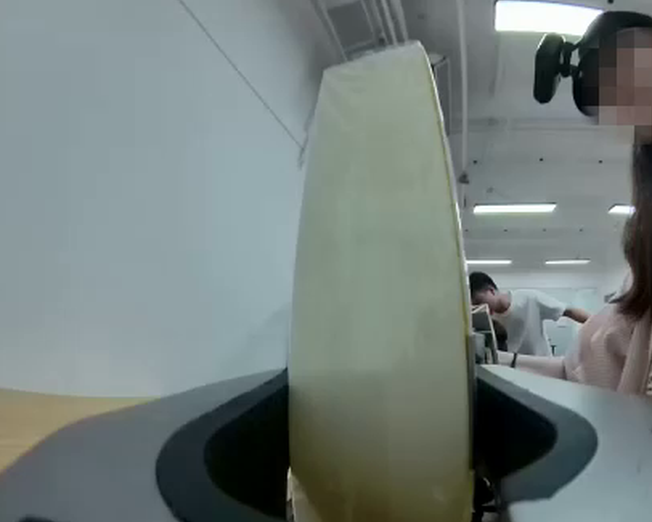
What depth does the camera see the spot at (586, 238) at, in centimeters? 372.4 centimeters
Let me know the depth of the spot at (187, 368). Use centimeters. 89.1 centimeters
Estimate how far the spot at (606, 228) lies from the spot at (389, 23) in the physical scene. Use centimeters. 622.6 centimeters
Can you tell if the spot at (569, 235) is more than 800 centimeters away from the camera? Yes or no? no
